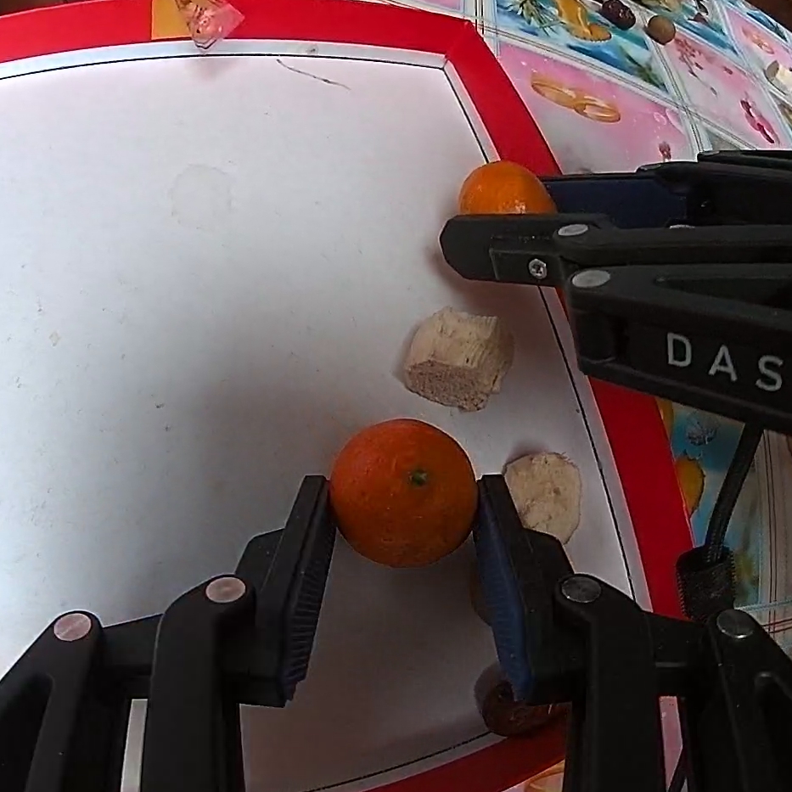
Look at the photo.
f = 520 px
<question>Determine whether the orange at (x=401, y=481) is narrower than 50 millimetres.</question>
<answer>yes</answer>
